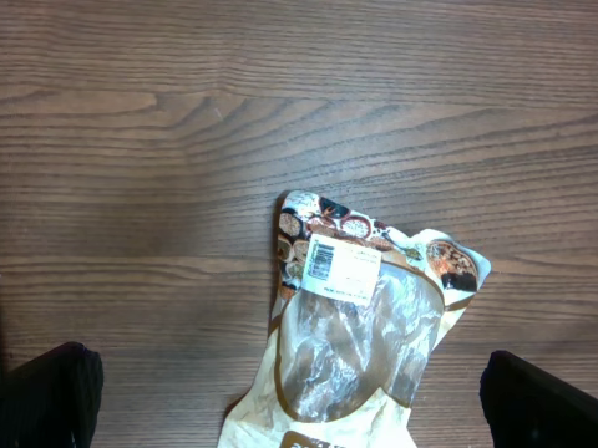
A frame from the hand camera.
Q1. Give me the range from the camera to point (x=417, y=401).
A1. ~33 cm

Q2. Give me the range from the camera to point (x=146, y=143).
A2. ~30 cm

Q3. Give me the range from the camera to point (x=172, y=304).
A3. ~30 cm

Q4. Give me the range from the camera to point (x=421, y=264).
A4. ~28 cm

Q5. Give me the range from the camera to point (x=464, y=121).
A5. ~33 cm

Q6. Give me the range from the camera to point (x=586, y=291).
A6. ~35 cm

